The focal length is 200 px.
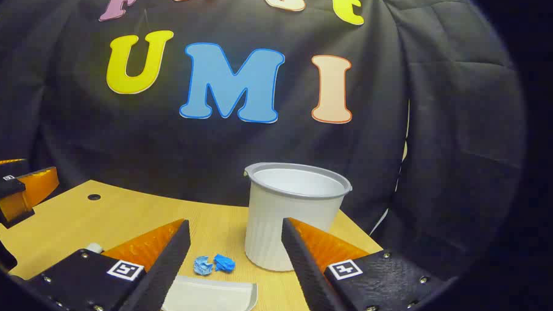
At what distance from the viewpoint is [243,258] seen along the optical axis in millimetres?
405

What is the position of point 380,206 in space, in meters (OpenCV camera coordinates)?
(0.521, 0.283, 0.829)

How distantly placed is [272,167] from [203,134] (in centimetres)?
28.5

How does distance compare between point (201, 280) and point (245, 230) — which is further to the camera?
point (245, 230)

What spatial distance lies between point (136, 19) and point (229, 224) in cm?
91.8

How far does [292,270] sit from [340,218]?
1.087 ft

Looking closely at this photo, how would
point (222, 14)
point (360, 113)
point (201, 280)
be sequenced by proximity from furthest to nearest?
point (360, 113)
point (222, 14)
point (201, 280)

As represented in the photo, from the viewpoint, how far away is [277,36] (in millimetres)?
569

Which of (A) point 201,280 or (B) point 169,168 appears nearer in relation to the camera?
(A) point 201,280

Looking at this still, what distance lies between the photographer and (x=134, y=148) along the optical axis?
547 millimetres

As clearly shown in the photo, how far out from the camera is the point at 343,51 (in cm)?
62.8

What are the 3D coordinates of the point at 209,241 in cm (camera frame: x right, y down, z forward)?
(-16.0, 25.8, 44.1)

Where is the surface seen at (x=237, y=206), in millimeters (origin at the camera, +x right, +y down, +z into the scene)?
(-134, 208, 669)

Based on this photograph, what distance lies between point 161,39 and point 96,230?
726 mm

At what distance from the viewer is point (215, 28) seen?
51.5 cm

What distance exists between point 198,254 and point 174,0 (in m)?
0.97

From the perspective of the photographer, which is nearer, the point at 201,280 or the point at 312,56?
the point at 201,280

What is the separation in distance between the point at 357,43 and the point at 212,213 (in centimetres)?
91.6

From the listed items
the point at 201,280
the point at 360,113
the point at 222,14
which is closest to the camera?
the point at 201,280

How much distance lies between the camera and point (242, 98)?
1.957ft

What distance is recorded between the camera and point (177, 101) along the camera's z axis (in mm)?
549

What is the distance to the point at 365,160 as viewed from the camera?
743mm

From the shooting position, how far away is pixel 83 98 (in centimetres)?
43.9
